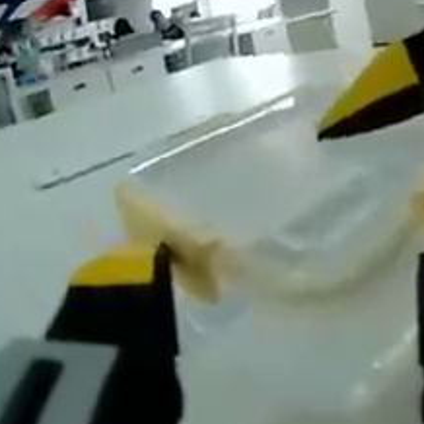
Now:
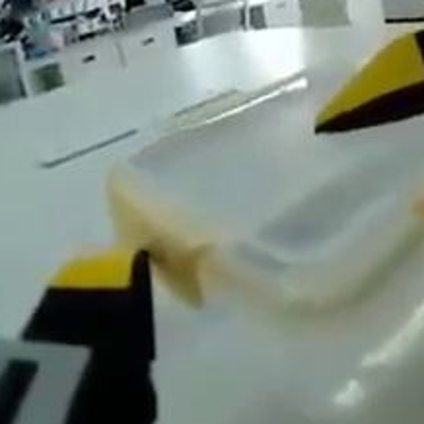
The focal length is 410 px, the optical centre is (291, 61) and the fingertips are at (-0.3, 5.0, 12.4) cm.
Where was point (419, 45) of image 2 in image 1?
[407, 51]
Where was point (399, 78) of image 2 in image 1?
[392, 83]
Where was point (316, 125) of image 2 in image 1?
[318, 131]
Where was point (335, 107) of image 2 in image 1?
[336, 113]
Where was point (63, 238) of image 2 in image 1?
[65, 252]
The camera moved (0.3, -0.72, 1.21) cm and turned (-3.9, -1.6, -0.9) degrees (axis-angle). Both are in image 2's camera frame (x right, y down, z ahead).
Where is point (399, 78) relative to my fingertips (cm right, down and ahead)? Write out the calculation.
In image 1: (392, 83)
Lens distortion: small
Corrected for the turn = (392, 83) rotated by (3.9, 1.6, 0.9) degrees = (404, 57)
Shift in y = 57 − 78 = -21 px
Pixels from centre = 57 − 61 = -4 px
Depth = (focal length × move down − pixels from centre × move ahead) ÷ shift = (410 × (-0.72) − (-4) × 1.21) ÷ (-21) = (-295.2 − (-4.84)) ÷ (-21) = -290.36 ÷ (-21) = 13.8 cm
Right of the camera = (x − centre x) × depth ÷ focal length = (399 − 291) × 13.8 ÷ 410 = 3.6 cm
Down from the camera = (y − centre y) × depth ÷ focal length = (78 − 61) × 13.8 ÷ 410 = 0.6 cm
Offset = (right, down, depth) − fingertips = (3.6, 0.6, 13.8) − (-0.3, 5.0, 12.4) = (3.9, -4.4, 1.4) cm
Between the fingers? no
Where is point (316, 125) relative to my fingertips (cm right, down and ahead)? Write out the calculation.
In image 1: (318, 131)
Lens distortion: small
Corrected for the turn = (318, 131) rotated by (3.9, 1.6, 0.9) degrees = (328, 103)
Shift in y = 103 − 125 = -22 px
Pixels from centre = 103 − 61 = 42 px
Depth = (focal length × move down − pixels from centre × move ahead) ÷ shift = (410 × (-0.72) − 42 × 1.21) ÷ (-22) = (-295.2 − 50.82) ÷ (-22) = -346.02 ÷ (-22) = 15.7 cm
Right of the camera = (x − centre x) × depth ÷ focal length = (316 − 291) × 15.7 ÷ 410 = 1.0 cm
Down from the camera = (y − centre y) × depth ÷ focal length = (125 − 61) × 15.7 ÷ 410 = 2.5 cm
Offset = (right, down, depth) − fingertips = (1.0, 2.5, 15.7) − (-0.3, 5.0, 12.4) = (1.3, -2.5, 3.3) cm
Between the fingers? no
